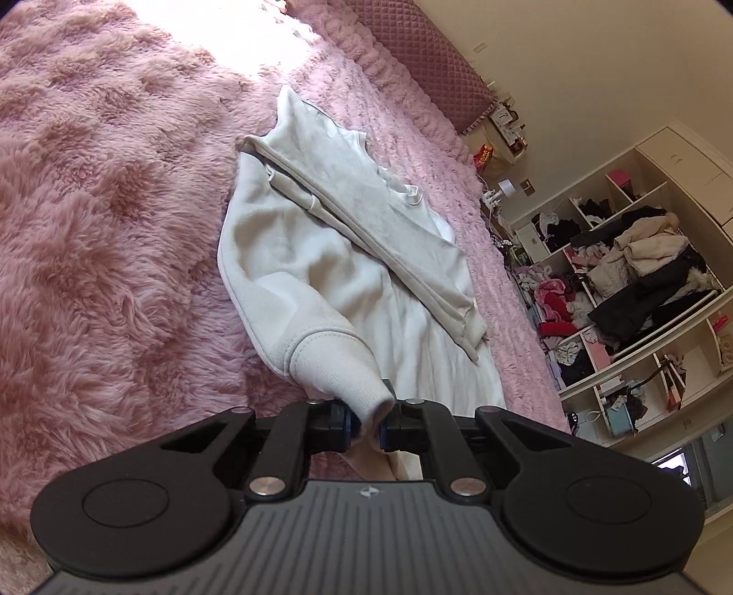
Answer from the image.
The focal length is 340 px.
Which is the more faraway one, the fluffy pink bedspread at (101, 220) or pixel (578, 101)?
Pixel (578, 101)
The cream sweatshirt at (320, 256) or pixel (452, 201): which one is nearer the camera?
The cream sweatshirt at (320, 256)
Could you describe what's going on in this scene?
A black gripper is holding part of a cream-colored garment that lies partly folded on a bed with a fluffy pink cover. A quilted pink headboard is at the far end of the bed. To the right, open shelves are crammed with untidy piles of clothes.
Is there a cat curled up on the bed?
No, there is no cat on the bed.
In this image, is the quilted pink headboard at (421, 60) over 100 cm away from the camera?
Yes
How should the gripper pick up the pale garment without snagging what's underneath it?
Pinch only a raised fold of the garment's fabric and lift gently, keeping the fingers clear of the long pile below.
